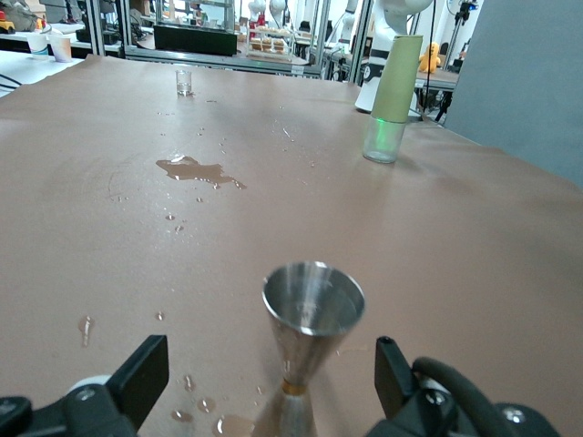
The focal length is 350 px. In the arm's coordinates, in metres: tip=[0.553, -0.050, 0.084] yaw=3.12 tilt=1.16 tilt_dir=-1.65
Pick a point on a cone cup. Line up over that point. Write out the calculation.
Cone cup: at (312, 314)
Spot straight below the gripper: (272, 355)
Offset right in the image ≈ 0.020 m
Offset up in the image ≈ 0.020 m
Image right, in the arm's axes = (cos(yaw), sin(yaw)) = (cos(3.12), sin(3.12)) = (-1.000, 0.022)
Image up, in the arm's axes = (-sin(yaw), cos(yaw)) = (-0.022, -1.000)
Move = offset right × image right + offset up × image up = 0.020 × (-1.000, 0.022) + 0.020 × (-0.022, -1.000) = (-0.020, -0.020) m
New position = tip + move = (0.553, -0.050) + (-0.020, -0.020) = (0.533, -0.070) m
Length of the move = √((-0.020)² + (-0.020)²) = 0.028 m
Lined up already (within 0.02 m)? 0.028 ≥ 0.02, so no
